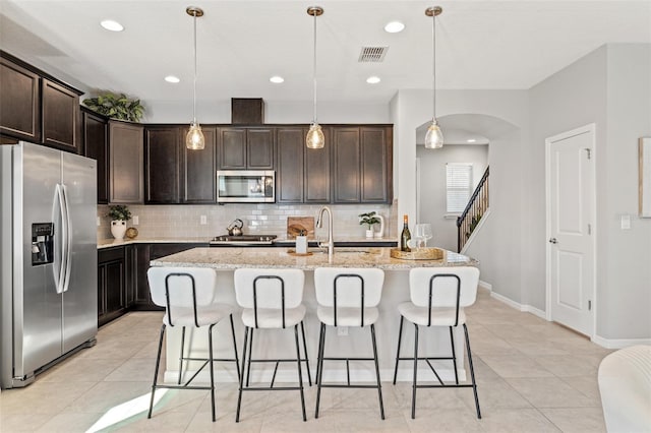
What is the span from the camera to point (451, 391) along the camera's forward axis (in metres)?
2.69

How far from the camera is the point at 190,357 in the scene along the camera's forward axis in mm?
2908

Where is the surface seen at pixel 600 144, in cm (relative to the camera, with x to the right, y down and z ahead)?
(271, -71, 367)

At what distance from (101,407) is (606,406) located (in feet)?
9.26

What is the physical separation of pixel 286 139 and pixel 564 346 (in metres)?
4.06

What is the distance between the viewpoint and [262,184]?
5188mm

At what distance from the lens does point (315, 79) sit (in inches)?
165

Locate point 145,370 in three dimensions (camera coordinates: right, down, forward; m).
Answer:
(-1.49, 1.28, 3.09)

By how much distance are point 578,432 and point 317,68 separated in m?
3.84

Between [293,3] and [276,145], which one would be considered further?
[276,145]

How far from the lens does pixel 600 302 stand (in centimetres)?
366

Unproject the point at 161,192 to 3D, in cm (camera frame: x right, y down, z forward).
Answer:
(-232, -34, 525)

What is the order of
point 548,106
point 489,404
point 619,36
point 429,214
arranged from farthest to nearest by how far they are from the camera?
point 429,214, point 548,106, point 619,36, point 489,404

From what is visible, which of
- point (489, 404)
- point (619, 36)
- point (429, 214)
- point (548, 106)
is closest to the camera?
point (489, 404)

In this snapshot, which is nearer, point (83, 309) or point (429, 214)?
point (83, 309)

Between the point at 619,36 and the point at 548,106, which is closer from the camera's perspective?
the point at 619,36

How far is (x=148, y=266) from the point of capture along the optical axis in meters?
4.97

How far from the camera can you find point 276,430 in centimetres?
221

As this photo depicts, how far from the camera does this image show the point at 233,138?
5.27m

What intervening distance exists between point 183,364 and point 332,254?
1.43 meters

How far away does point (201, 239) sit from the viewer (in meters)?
5.36

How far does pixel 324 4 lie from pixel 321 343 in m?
2.49

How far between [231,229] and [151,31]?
9.04ft
